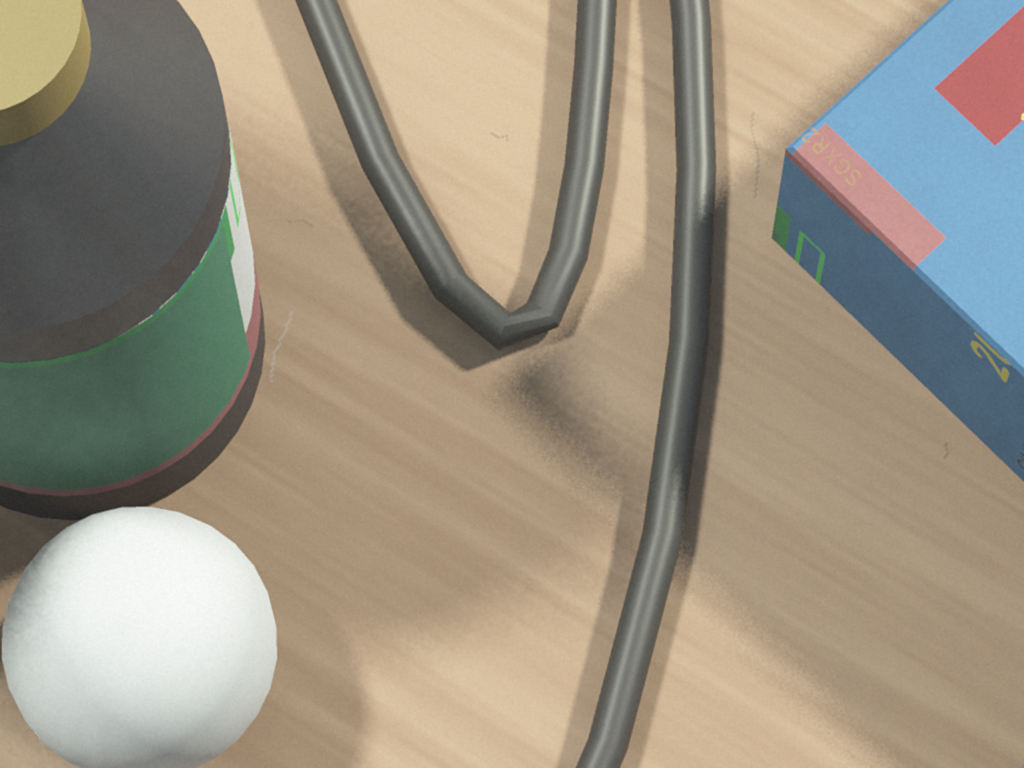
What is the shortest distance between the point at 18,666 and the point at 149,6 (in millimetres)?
114

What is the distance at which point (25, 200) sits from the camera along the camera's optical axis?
0.608 metres

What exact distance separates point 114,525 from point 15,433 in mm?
22

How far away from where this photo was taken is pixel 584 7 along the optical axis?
2.425 ft

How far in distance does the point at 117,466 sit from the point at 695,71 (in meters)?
0.124

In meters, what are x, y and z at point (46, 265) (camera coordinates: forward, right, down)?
(0.615, -0.067, -0.017)

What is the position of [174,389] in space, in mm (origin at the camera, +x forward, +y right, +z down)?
(673, -53, 1)

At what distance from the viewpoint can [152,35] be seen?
2.045ft

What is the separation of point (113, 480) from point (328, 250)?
0.061 metres

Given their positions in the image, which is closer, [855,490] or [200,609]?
[200,609]

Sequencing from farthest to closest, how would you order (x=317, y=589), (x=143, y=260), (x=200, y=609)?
(x=317, y=589) → (x=200, y=609) → (x=143, y=260)

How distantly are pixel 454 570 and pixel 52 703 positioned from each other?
0.257ft

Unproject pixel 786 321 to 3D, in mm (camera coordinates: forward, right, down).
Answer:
(728, 47, -11)

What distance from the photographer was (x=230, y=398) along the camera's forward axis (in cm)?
70.4

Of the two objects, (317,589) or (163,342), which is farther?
(317,589)

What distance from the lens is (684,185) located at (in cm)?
72.9

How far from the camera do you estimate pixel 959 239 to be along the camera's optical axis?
685mm

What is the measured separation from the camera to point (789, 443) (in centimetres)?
72.1

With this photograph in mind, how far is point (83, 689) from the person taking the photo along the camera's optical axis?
0.668m

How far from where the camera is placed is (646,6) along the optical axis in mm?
746

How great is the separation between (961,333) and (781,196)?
0.043 m

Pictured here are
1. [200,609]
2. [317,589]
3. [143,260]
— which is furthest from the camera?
[317,589]
